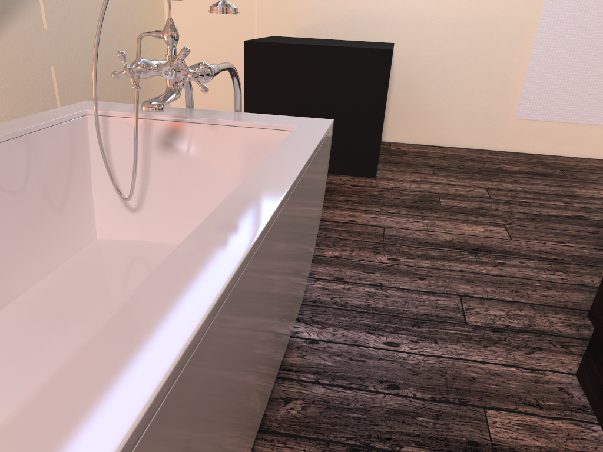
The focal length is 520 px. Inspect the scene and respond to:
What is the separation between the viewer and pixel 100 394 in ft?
1.40

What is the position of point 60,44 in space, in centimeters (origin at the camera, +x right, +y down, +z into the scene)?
(-136, -114, 294)

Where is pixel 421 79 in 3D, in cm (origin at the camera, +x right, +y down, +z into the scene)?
(94, -131, 408)

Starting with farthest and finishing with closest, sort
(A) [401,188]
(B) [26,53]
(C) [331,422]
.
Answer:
1. (A) [401,188]
2. (B) [26,53]
3. (C) [331,422]

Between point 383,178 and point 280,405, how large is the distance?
2.20 m

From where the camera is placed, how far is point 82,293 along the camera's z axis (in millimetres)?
1283

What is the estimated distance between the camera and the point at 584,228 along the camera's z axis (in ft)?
8.82

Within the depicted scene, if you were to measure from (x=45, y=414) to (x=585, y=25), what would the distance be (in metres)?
4.36

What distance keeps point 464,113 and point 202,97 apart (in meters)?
2.17

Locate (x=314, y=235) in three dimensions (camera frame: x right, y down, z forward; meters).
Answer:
(0.04, -0.03, 1.53)

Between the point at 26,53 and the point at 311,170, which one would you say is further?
the point at 26,53

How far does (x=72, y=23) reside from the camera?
3.03 meters

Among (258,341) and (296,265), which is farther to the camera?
(296,265)

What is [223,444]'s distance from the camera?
0.73 meters

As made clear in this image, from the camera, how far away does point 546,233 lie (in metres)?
2.59

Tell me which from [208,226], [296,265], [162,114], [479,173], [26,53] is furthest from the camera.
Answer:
[479,173]

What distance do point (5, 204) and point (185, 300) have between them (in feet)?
2.91

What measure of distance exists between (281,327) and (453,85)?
3.47 meters

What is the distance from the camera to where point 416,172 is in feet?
11.5

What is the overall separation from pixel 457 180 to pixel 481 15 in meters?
1.38

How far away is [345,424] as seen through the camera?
135 cm

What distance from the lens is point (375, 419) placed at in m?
1.36

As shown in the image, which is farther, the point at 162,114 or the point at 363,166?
the point at 363,166
